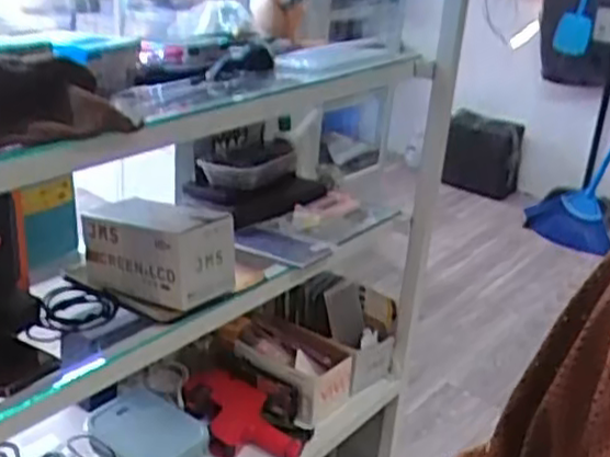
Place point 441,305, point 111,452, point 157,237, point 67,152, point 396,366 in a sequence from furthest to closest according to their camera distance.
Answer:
1. point 441,305
2. point 396,366
3. point 111,452
4. point 157,237
5. point 67,152

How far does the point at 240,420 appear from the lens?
1.137m

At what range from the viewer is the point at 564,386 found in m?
0.296

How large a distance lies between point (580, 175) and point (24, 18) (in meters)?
1.866

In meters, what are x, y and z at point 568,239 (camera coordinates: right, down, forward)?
(0.889, 0.037, 2.565)

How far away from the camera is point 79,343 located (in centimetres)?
88.4

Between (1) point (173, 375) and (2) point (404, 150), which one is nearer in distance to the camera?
(1) point (173, 375)

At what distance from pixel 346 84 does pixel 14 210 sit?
472mm

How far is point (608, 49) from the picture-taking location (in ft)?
8.095

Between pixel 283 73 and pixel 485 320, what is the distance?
1346 mm

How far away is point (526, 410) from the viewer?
321 millimetres

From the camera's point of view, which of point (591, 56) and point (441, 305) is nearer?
point (441, 305)

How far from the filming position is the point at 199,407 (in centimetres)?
115.3

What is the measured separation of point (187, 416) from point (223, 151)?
1.331 ft

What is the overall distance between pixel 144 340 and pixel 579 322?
0.611m

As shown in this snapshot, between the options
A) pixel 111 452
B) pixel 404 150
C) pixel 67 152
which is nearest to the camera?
pixel 67 152

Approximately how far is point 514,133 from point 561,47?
1.331 ft

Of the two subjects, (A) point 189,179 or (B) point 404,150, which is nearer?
(A) point 189,179

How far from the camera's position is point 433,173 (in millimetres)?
1273

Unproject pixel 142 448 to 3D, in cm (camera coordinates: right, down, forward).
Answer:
(-22.6, 30.6, 105.7)

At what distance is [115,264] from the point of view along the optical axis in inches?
35.56

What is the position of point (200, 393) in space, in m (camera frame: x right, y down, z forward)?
(-0.160, 0.253, 1.163)

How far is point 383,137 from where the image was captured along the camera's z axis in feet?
8.416
